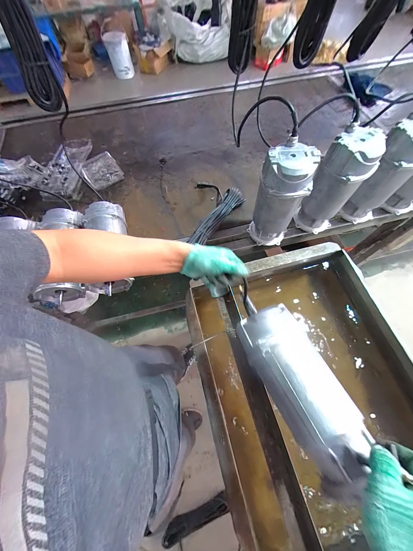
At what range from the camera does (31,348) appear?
0.217 m

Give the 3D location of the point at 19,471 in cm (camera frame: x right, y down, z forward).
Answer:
(-14.6, 15.3, 15.7)

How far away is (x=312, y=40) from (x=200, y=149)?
20.66 inches

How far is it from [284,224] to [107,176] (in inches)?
30.55

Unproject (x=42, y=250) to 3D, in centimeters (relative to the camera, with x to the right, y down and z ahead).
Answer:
(-25.0, -3.8, 30.6)

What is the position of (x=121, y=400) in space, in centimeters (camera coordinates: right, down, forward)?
(-12.7, 18.9, 30.2)

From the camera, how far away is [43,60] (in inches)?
18.49

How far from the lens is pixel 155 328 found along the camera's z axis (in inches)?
56.22

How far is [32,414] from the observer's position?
180 mm

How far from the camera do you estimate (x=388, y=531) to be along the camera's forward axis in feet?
0.622

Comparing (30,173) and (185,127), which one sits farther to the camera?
(185,127)

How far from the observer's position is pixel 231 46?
21.21 inches

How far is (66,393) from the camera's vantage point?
222 millimetres

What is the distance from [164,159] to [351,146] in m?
0.757

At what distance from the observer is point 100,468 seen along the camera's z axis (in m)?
0.228

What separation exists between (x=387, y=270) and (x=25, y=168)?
2.376 meters

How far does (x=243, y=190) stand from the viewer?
910mm

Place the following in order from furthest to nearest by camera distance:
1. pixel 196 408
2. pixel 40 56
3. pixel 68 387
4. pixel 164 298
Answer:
pixel 164 298 → pixel 196 408 → pixel 40 56 → pixel 68 387

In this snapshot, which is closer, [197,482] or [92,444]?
[92,444]

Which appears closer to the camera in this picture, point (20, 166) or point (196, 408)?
point (20, 166)

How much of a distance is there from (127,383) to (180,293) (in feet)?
4.194

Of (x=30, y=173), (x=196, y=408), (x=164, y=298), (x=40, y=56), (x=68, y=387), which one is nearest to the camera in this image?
(x=68, y=387)

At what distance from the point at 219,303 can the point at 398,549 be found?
501mm
